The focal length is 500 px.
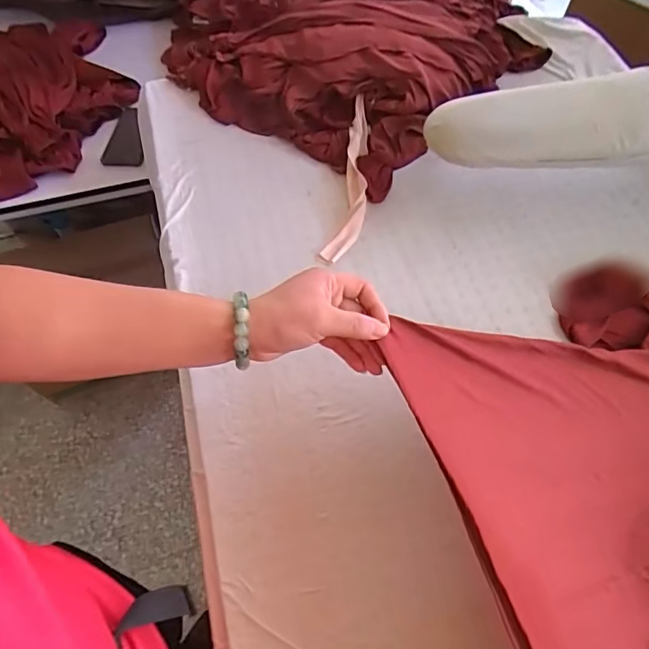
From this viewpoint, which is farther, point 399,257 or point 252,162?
point 252,162

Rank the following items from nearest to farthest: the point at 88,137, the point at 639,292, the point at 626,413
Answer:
the point at 626,413, the point at 639,292, the point at 88,137

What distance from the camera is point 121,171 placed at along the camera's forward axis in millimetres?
986

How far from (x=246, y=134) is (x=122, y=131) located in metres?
0.362

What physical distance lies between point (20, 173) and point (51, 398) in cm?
82.6

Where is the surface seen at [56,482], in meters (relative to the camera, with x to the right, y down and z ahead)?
(-0.770, 0.454, 1.496)

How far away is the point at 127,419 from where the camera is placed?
1.560m

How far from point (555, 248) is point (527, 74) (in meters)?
0.445

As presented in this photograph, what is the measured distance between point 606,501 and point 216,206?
0.656m

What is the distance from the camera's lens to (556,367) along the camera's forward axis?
0.531 meters

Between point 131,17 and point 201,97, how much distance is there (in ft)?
2.005

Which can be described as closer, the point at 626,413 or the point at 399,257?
the point at 626,413

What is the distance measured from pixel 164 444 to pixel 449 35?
4.223ft

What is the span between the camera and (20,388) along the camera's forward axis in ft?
5.296

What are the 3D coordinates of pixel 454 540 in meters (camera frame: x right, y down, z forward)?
(0.135, 0.221, 0.513)

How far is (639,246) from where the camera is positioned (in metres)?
0.695

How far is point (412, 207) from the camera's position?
0.741m

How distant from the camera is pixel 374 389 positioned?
0.603m

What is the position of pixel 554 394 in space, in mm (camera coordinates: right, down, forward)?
(250, 76, 528)

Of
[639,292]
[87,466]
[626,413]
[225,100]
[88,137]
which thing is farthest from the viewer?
[87,466]

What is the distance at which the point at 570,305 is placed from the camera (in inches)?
25.52

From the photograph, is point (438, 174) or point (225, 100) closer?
point (438, 174)

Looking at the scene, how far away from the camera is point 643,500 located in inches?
20.57
